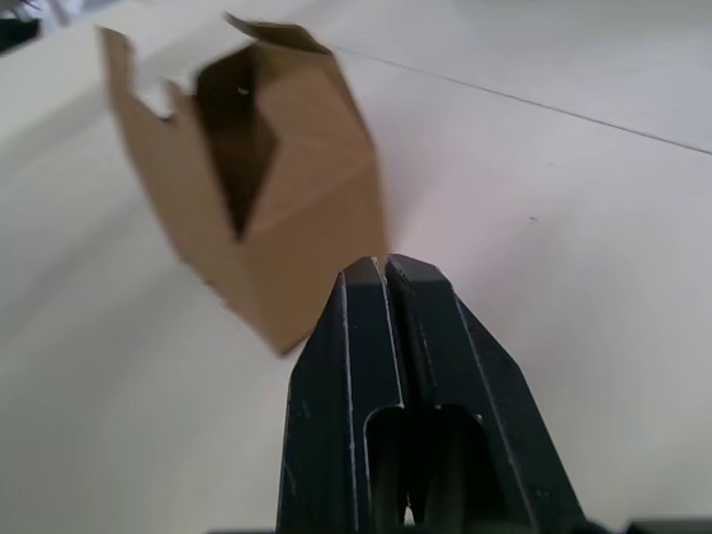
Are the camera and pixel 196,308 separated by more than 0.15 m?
yes
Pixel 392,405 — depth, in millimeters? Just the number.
61
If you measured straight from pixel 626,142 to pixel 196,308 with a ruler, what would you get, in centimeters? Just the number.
22.9
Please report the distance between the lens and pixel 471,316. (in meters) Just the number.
0.073
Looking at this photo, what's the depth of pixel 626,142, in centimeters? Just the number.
25.5
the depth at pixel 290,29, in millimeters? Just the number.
190
